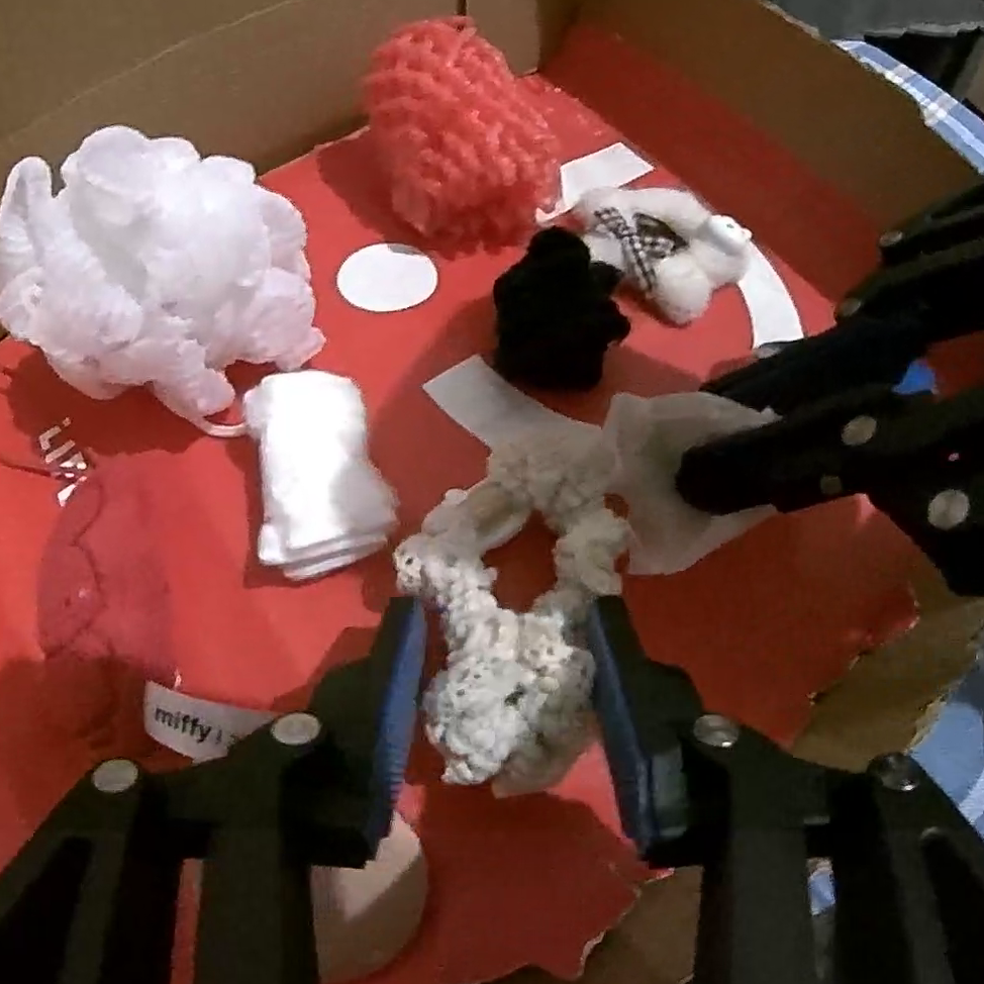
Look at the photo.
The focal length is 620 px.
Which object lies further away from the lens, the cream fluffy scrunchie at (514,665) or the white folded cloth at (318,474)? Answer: The white folded cloth.
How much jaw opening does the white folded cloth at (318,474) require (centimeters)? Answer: 2.8 centimeters.
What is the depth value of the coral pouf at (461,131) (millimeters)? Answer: 167 millimeters.
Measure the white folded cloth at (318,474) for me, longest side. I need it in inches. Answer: 1.9 inches.
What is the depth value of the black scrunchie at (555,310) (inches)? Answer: 6.2 inches.
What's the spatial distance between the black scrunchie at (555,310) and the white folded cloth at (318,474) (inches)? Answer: 2.9 inches.
